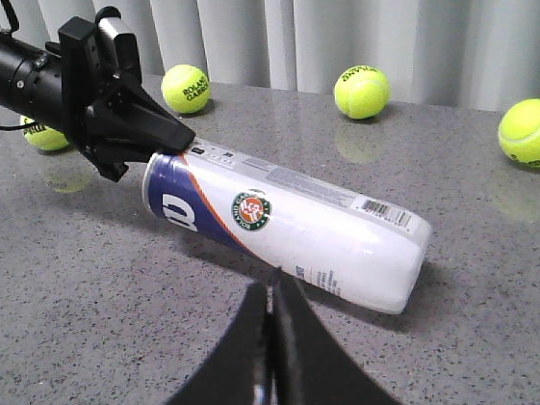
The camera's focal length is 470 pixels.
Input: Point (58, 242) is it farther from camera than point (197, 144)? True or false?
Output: True
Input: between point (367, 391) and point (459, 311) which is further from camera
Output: point (459, 311)
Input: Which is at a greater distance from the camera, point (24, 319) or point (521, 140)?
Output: point (521, 140)
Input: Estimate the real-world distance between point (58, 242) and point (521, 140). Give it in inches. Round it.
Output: 18
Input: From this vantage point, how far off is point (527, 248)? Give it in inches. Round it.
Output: 15
